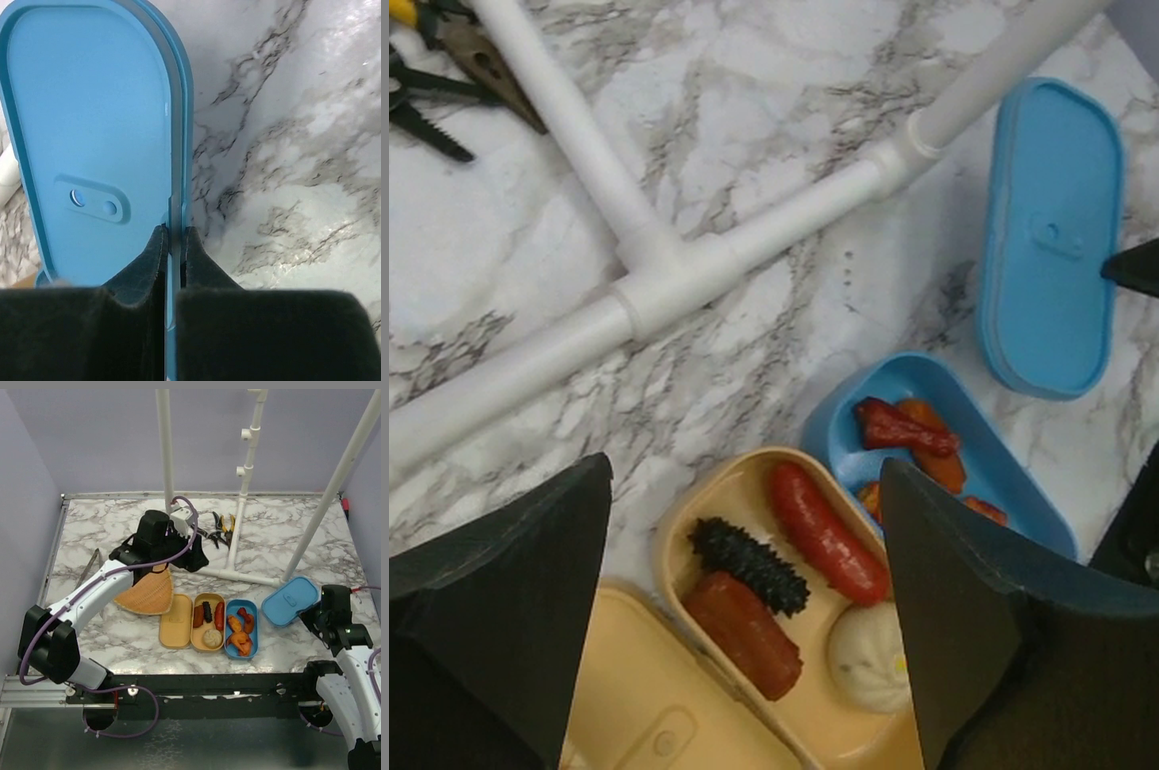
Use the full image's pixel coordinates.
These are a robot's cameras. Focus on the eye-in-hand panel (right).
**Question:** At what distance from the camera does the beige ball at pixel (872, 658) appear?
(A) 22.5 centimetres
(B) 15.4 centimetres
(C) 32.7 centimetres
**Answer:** C

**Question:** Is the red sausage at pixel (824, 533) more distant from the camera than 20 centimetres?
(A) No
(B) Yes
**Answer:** B

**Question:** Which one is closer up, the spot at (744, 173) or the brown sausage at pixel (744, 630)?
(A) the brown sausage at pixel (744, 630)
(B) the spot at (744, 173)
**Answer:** A

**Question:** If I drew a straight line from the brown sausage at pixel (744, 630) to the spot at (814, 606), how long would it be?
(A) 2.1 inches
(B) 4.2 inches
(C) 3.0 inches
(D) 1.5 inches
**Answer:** A

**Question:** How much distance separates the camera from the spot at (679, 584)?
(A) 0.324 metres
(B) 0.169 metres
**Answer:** A

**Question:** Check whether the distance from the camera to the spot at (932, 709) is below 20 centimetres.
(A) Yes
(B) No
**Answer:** A

